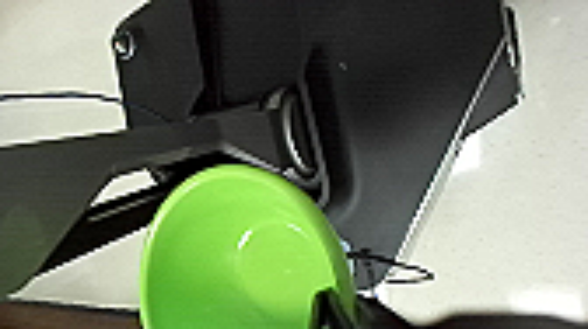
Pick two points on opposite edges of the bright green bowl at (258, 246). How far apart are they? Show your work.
Real size ~ 10.1 cm
Edge pixels: (145, 246), (341, 246)
Size in the image = 341 - 145 = 196 px
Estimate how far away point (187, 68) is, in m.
0.548
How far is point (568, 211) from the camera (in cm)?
59.1
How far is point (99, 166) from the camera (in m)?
0.225
